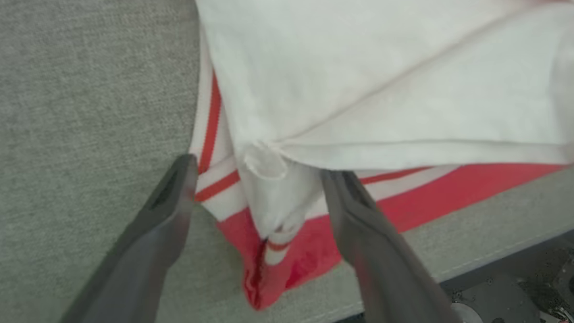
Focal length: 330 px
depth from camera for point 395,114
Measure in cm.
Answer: Close to 10.4 centimetres.
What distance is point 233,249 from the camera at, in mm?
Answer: I'd say 122 millimetres.
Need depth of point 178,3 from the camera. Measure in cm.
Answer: I'd say 10.1 centimetres.
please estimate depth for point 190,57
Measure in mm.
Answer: Depth: 105 millimetres.
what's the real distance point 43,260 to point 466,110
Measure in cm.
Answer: About 14.8 centimetres apart.
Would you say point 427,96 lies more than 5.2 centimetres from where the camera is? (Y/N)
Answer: Y
